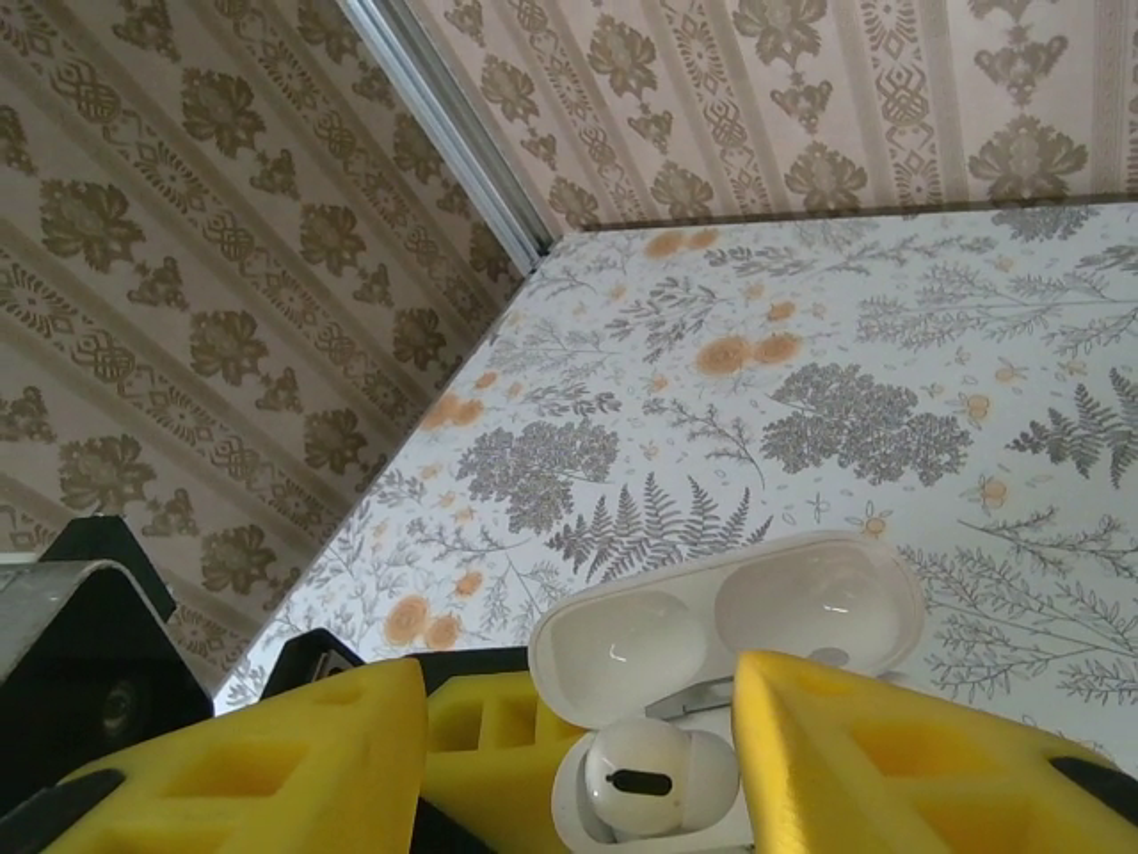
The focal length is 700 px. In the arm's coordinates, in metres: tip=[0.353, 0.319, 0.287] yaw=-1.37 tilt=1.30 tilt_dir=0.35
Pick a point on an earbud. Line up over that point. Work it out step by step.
Earbud: at (644, 780)
Where the gripper would land: (627, 729)
Gap right in the image ≈ 0.002 m
Gap up in the image ≈ -0.006 m
Image right, in the arm's axes = (cos(yaw), sin(yaw)) = (cos(-1.37), sin(-1.37)) = (0.199, -0.980)
Image up, in the arm's axes = (-sin(yaw), cos(yaw)) = (0.980, 0.199)
Move = gap right · image right + gap up · image up = 0.002 · (0.199, -0.980) + (-0.006) · (0.980, 0.199) = (-0.005, -0.003) m
New position = tip + move = (0.353, 0.319) + (-0.005, -0.003) = (0.348, 0.316) m
Distance to move = √((-0.005)² + (-0.003)²) = 0.006 m
Already lined up (within 0.02 m)? 0.006 < 0.02, so yes
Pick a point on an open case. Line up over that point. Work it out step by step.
Open case: at (726, 636)
Where the gripper would land: (627, 729)
Gap right in the image ≈ 0.017 m
Gap up in the image ≈ 0.011 m
Image right, in the arm's axes = (cos(yaw), sin(yaw)) = (cos(-1.37), sin(-1.37)) = (0.199, -0.980)
Image up, in the arm's axes = (-sin(yaw), cos(yaw)) = (0.980, 0.199)
Move = gap right · image right + gap up · image up = 0.017 · (0.199, -0.980) + 0.011 · (0.980, 0.199) = (0.014, -0.014) m
New position = tip + move = (0.353, 0.319) + (0.014, -0.014) = (0.367, 0.305) m
Distance to move = √(0.014² + (-0.014)²) = 0.01980 m
Already lined up (within 0.02 m)? 0.01980 < 0.02, so yes
